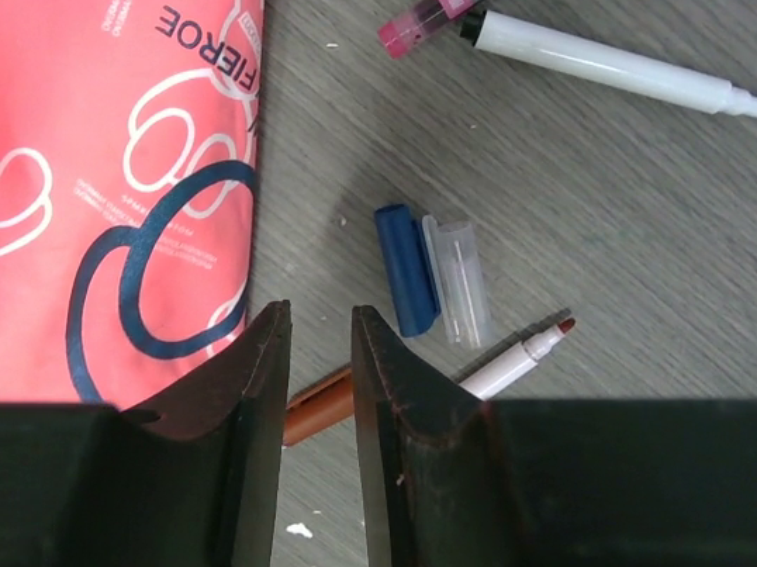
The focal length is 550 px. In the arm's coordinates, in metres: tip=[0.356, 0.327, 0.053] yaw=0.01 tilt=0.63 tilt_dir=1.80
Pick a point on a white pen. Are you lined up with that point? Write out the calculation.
White pen: at (501, 35)
Going straight down, the gripper lands at: (338, 271)
Gap right in the image: about 0.046 m
Gap up in the image: about 0.073 m
Image right, in the arm's axes = (cos(yaw), sin(yaw)) = (cos(0.01), sin(0.01)) = (1.000, 0.010)
Image up, in the arm's axes = (-sin(yaw), cos(yaw)) = (-0.010, 1.000)
Move = gap right * image right + gap up * image up = 0.046 * (1.000, 0.010) + 0.073 * (-0.010, 1.000) = (0.045, 0.073) m
Target = tip + move = (0.356, 0.327) + (0.045, 0.073) = (0.401, 0.400) m
Distance to move = sqrt(0.045^2 + 0.073^2) = 0.086 m
Lined up (within 0.02 m)? 0.086 >= 0.02, so no
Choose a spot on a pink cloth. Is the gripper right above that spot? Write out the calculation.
Pink cloth: at (73, 44)
Going straight down, the gripper lands at: (338, 271)
Gap right in the image: about -0.067 m
Gap up in the image: about 0.071 m
Image right, in the arm's axes = (cos(yaw), sin(yaw)) = (cos(0.01), sin(0.01)) = (1.000, 0.010)
Image up, in the arm's axes = (-sin(yaw), cos(yaw)) = (-0.010, 1.000)
Move = gap right * image right + gap up * image up = -0.067 * (1.000, 0.010) + 0.071 * (-0.010, 1.000) = (-0.068, 0.070) m
Target = tip + move = (0.356, 0.327) + (-0.068, 0.070) = (0.288, 0.397) m
Distance to move = sqrt((-0.068)^2 + 0.070^2) = 0.098 m
Lined up (within 0.02 m)? 0.098 >= 0.02, so no
